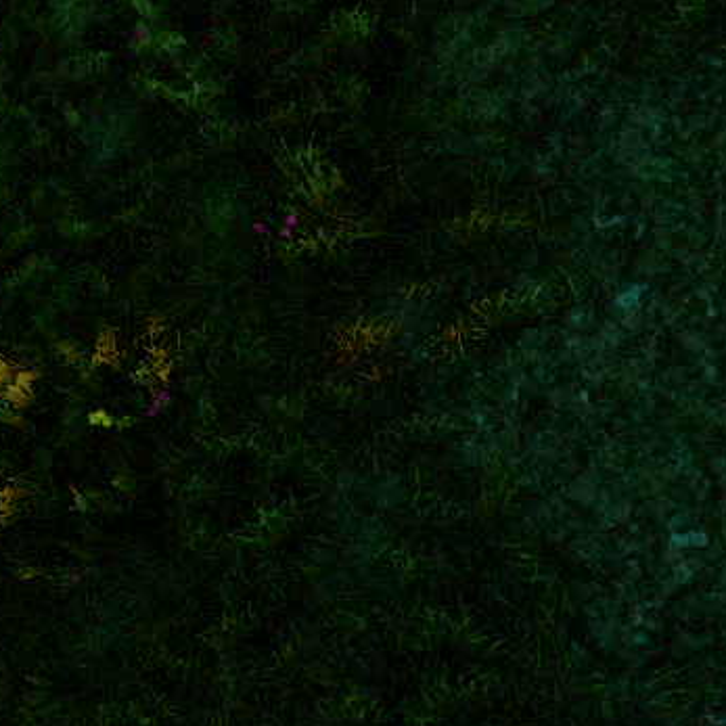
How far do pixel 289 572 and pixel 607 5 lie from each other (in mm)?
2704

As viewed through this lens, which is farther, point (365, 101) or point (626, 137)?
point (365, 101)

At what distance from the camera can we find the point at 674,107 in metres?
2.64

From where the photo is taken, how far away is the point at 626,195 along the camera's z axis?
268cm

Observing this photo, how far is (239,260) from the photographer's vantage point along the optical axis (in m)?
3.52

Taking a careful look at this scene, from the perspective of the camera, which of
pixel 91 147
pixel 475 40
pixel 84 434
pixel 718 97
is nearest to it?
pixel 718 97

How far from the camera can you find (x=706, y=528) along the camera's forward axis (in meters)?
2.41

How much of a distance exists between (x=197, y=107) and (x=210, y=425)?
1.66m

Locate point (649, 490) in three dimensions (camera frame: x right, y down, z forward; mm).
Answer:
(1088, 492, 2497)

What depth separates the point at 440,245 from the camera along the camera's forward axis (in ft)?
9.86

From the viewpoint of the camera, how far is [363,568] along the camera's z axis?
9.43 feet

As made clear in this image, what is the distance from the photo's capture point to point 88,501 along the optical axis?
3.38 metres

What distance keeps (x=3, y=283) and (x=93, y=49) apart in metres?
1.65

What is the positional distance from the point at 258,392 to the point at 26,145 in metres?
2.68

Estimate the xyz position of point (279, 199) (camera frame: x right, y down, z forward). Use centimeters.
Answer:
(-38, -72, 309)

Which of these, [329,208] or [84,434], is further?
[84,434]

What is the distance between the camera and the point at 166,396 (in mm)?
3246

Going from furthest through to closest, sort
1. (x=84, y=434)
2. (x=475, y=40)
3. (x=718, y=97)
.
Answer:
(x=84, y=434)
(x=475, y=40)
(x=718, y=97)

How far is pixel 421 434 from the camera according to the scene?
9.24ft

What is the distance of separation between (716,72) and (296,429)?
222cm

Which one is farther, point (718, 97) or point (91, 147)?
point (91, 147)

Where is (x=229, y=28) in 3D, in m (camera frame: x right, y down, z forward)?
(-0.71, -1.77, 3.75)

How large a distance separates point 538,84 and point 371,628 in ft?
7.91
